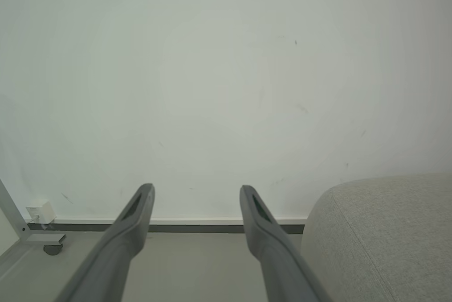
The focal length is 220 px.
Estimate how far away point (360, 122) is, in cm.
56.1
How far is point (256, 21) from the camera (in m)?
0.502
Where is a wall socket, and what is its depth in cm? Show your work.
Pixel: (42, 213)
Endpoints: (31, 217), (52, 209)
Size in pixels = sqrt((52 - 31)**2 + (217 - 209)**2) = 22 px
Physical size ~ 8.9 cm
Distance from the camera = focal length * physical size / size in pixels = 220 * 8.9 / 22 = 89.0 cm
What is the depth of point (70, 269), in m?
0.745
